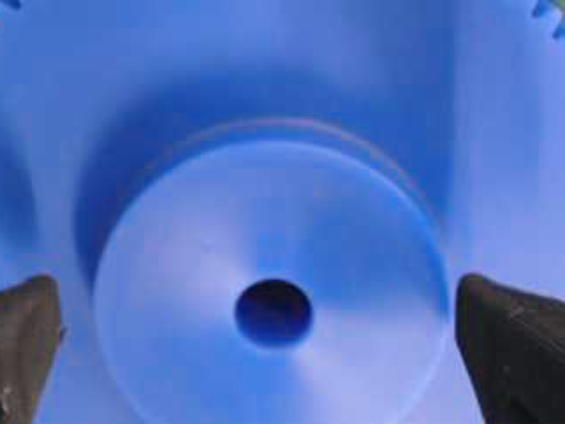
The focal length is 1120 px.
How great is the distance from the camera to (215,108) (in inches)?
6.99

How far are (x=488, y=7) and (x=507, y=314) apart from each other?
5.5 cm

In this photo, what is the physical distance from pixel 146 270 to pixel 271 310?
0.02 meters

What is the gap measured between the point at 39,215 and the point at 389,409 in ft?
0.22

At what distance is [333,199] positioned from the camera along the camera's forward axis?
0.17 metres

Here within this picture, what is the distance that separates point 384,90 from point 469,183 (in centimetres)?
2.1

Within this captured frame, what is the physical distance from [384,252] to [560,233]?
3.1cm

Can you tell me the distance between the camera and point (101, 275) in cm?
17.7

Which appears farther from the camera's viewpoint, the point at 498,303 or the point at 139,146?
the point at 139,146

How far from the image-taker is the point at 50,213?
0.18 m

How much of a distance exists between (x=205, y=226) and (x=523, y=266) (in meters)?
0.05

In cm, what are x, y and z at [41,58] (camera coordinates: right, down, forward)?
(-3.7, -2.4, 17.5)

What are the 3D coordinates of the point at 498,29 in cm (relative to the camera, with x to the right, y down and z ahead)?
(3.4, -2.8, 17.4)

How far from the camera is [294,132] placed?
0.17m

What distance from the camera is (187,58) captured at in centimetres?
17.5

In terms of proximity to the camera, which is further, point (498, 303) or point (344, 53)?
point (344, 53)

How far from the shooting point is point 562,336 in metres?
0.13

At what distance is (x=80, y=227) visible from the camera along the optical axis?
0.603ft

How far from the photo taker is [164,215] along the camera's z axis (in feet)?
0.57

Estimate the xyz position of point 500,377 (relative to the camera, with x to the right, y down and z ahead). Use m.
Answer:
(0.028, 0.022, 0.145)
